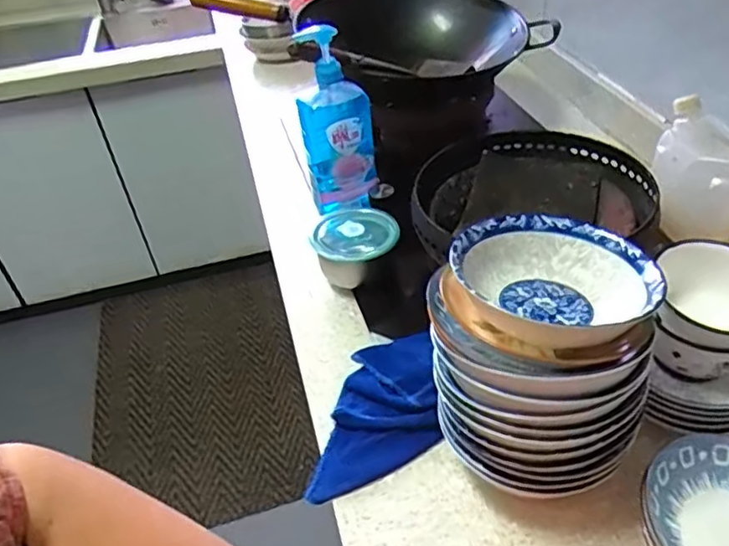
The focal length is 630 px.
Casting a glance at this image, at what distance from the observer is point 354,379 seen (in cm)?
69.6

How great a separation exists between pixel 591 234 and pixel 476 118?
0.568m

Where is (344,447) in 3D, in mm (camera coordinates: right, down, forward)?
(-20, 179, 639)

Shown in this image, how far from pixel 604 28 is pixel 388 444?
977 mm

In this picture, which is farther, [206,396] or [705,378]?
[206,396]

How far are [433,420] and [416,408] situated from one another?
0.077ft

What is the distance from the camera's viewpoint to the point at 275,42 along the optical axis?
137.1 centimetres

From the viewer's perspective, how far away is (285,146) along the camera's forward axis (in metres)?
1.546

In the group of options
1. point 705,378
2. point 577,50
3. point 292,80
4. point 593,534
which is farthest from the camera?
point 292,80

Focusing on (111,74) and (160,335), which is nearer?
(111,74)

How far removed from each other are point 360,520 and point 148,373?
133.1 centimetres

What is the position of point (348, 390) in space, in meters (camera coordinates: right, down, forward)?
(-0.018, 0.131, 0.698)

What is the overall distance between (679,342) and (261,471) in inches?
44.94

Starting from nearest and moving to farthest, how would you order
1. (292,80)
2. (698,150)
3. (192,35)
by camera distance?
(698,150), (292,80), (192,35)

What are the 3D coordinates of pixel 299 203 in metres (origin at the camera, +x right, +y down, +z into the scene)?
(-0.172, -0.184, 1.688)

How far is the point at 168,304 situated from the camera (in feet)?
6.339

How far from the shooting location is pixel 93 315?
1.949 meters

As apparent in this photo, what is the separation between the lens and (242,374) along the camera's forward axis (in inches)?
68.04

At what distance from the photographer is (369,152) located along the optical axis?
0.907 meters

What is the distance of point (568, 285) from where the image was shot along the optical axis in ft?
1.840

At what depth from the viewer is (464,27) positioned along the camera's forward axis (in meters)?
1.120

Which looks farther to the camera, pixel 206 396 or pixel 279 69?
pixel 206 396

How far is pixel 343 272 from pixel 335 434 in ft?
0.753
